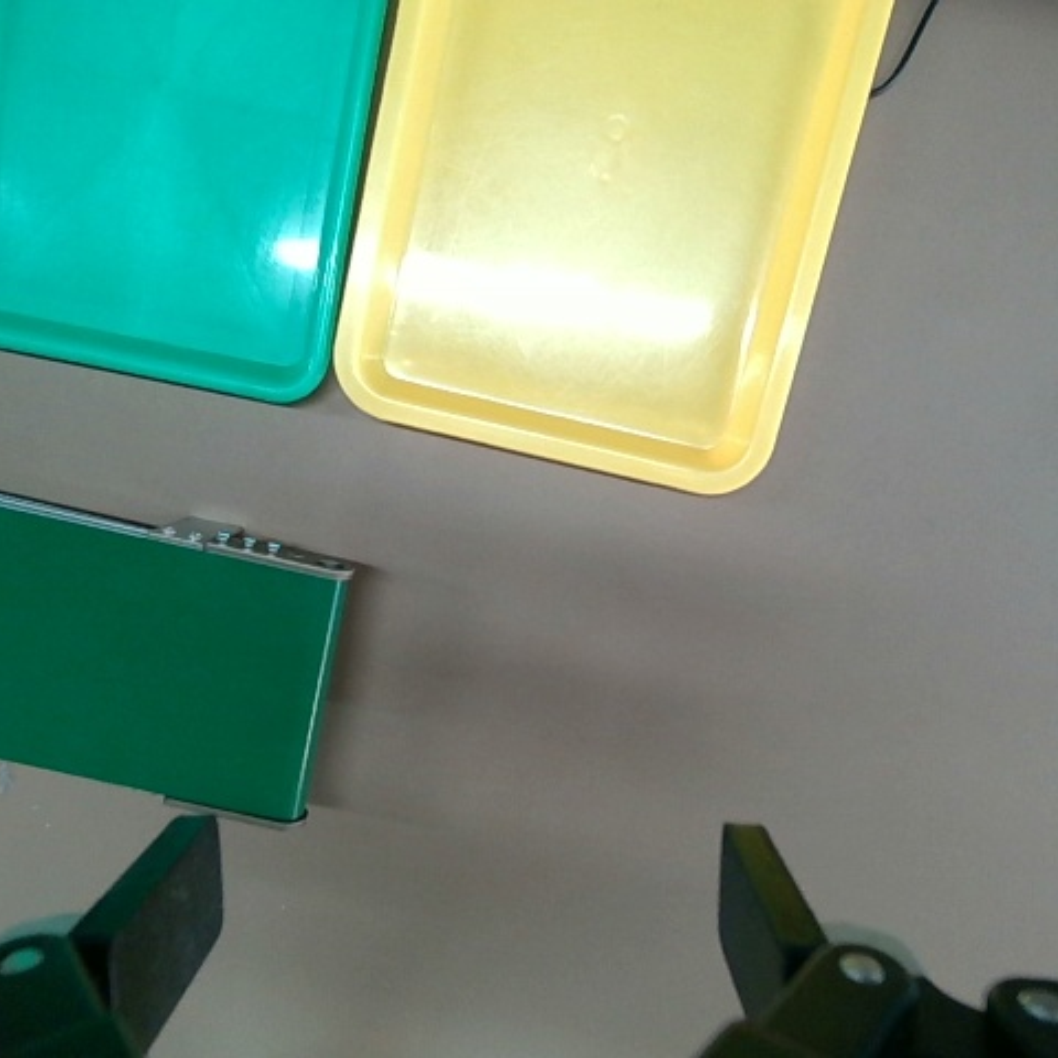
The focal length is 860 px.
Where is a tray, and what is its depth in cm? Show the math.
Location: (605, 177)
Edges: (371, 152), (822, 253)
Span in the image = sqrt((822 - 371)^2 + (253 - 152)^2) = 462 px
Actual span: about 26.4 cm
Distance = focal length * actual span / span in the image = 860 * 26.4 / 462 = 49.1 cm
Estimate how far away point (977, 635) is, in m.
0.546
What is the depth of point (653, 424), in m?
0.529
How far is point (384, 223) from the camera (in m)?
0.490
